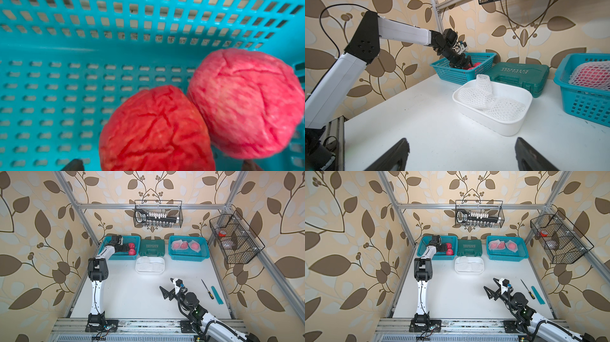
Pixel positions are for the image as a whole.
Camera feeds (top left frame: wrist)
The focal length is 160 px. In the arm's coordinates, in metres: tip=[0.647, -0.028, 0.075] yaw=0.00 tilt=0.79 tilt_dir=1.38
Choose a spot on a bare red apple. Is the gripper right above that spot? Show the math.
Bare red apple: pixel (157, 152)
Where the gripper would land: (162, 167)
Offset right in the image ≈ -0.006 m
Offset up in the image ≈ 0.010 m
Image right, in the arm's axes = (cos(yaw), sin(yaw)) = (cos(0.00), sin(0.00)) = (1.000, 0.000)
Image up, in the arm's axes = (-sin(yaw), cos(yaw)) = (0.000, 1.000)
Move = offset right × image right + offset up × image up = -0.006 × (1.000, 0.000) + 0.010 × (0.000, 1.000) = (-0.006, 0.010) m
Goal = tip + move = (0.647, -0.028) + (-0.006, 0.010) = (0.641, -0.018) m
Distance to move = √((-0.006)² + 0.010²) = 0.012 m
Lined up (within 0.02 m)? 0.012 < 0.02, so yes
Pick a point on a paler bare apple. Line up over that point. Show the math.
Paler bare apple: pixel (245, 104)
Where the gripper would land: (162, 167)
Offset right in the image ≈ 0.042 m
Offset up in the image ≈ 0.031 m
Image right, in the arm's axes = (cos(yaw), sin(yaw)) = (cos(0.00), sin(0.00)) = (1.000, 0.000)
Image up, in the arm's axes = (-sin(yaw), cos(yaw)) = (0.000, 1.000)
Move = offset right × image right + offset up × image up = 0.042 × (1.000, 0.000) + 0.031 × (0.000, 1.000) = (0.042, 0.031) m
Goal = tip + move = (0.647, -0.028) + (0.042, 0.031) = (0.689, 0.003) m
Distance to move = √(0.042² + 0.031²) = 0.052 m
Lined up before moving (within 0.02 m)? 0.052 ≥ 0.02, so no
